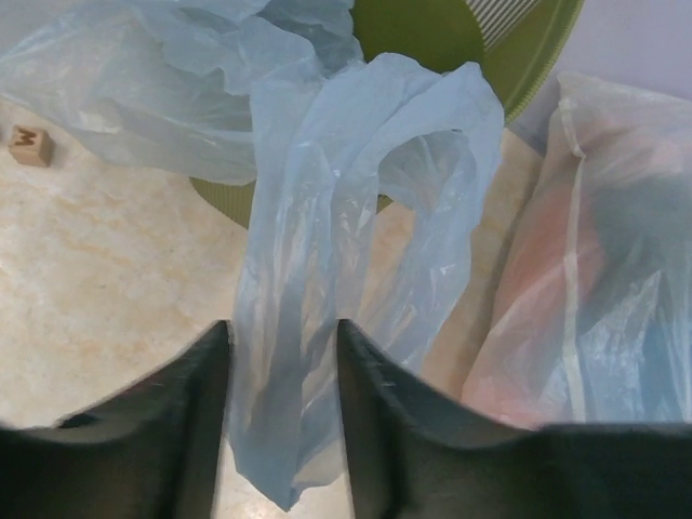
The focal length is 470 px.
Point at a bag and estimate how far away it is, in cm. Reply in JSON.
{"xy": [617, 343], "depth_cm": 33.3}
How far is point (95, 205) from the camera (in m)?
0.488
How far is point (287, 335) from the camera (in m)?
0.139
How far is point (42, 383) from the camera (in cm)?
44.0
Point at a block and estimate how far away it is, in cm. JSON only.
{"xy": [29, 143], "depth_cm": 46.9}
